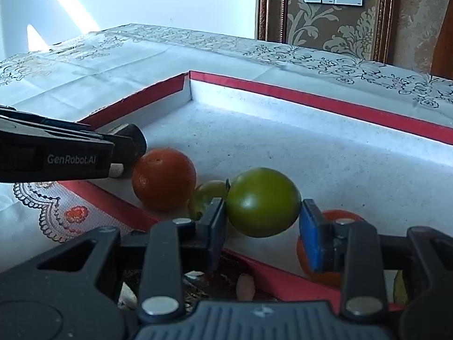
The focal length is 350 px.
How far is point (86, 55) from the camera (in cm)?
56.5
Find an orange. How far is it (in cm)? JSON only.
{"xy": [164, 178], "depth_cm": 21.1}
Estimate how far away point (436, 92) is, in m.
0.459
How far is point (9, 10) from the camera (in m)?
0.803
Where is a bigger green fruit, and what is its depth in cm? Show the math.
Pixel: (264, 201)
Edge pixels: (254, 238), (270, 168)
Size in the image = sqrt((270 - 254)^2 + (238 - 168)^2) = 72 px
Physical size: about 3.0 cm
Depth = focal length * physical size / size in the image = 350 * 3.0 / 72 = 14.6 cm
